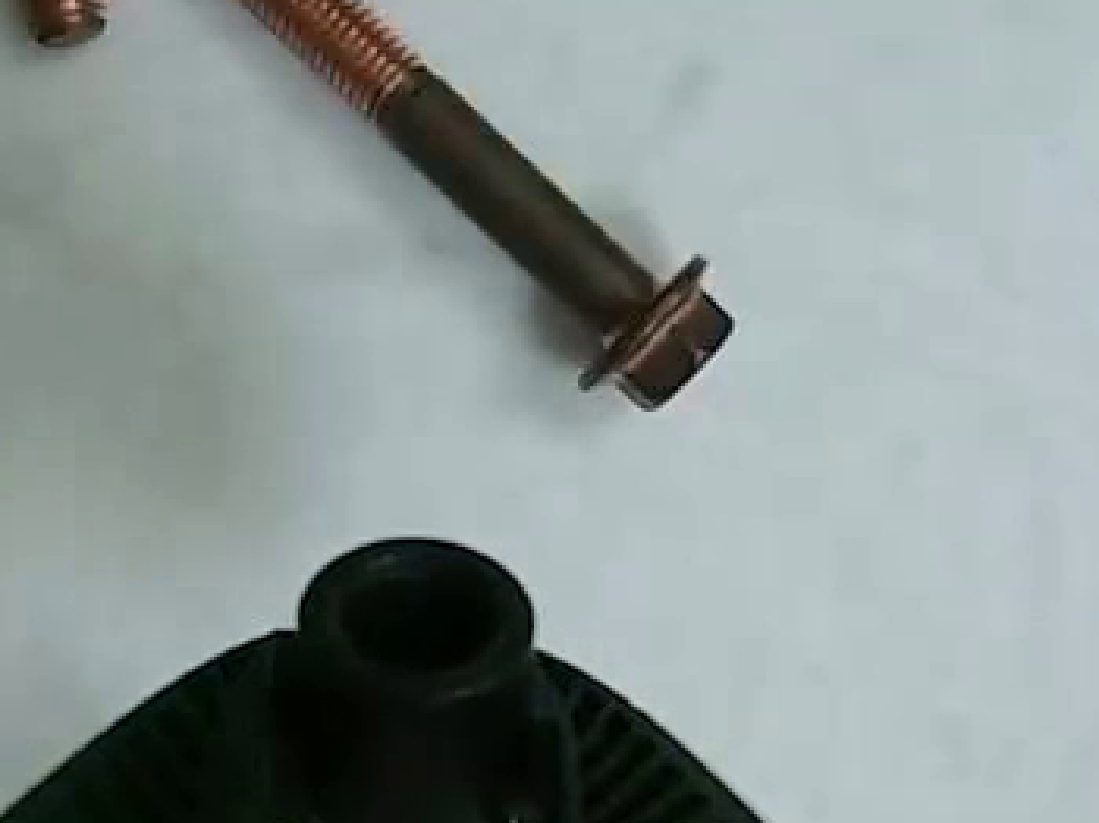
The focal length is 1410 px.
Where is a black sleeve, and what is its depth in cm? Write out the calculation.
Position in the image: (419, 724)
Endpoints: (289, 743), (526, 765)
Apparent size = √((526 − 289)² + (765 − 743)²) = 238 px
Real size ≈ 2.1 cm
Depth = focal length × real size / apparent size = 1410 × 2.1 / 238 = 12.4 cm
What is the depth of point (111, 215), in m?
0.167
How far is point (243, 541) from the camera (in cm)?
17.0
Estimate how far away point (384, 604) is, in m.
0.131
